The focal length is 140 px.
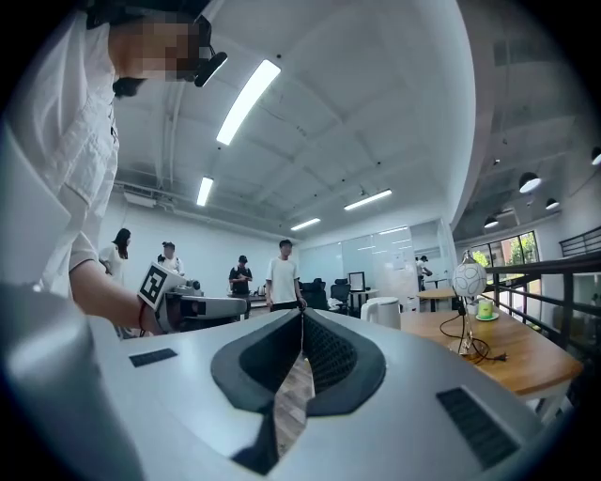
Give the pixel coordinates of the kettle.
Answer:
(383, 311)

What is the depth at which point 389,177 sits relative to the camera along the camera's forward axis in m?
3.35

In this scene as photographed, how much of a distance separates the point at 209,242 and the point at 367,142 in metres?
5.04

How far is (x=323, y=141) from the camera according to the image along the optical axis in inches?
102.74

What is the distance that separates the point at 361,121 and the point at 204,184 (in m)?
3.23

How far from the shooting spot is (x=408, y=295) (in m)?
3.00

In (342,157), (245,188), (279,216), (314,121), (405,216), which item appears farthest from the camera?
(279,216)

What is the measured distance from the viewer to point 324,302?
230.7cm

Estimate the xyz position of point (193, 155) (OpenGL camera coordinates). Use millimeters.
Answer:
(-2445, 1909, -2480)

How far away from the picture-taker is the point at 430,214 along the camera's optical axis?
9.750 ft

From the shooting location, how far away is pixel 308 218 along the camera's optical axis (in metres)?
5.81

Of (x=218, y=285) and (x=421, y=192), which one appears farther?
(x=218, y=285)

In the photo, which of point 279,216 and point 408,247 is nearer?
point 408,247

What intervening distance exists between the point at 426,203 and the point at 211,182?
5.18m

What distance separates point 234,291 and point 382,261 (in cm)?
391.5

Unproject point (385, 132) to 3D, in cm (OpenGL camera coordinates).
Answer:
(171.3, 218.0, -224.4)

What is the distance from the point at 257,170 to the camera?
3.39m

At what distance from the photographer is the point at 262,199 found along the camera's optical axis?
4.37 m
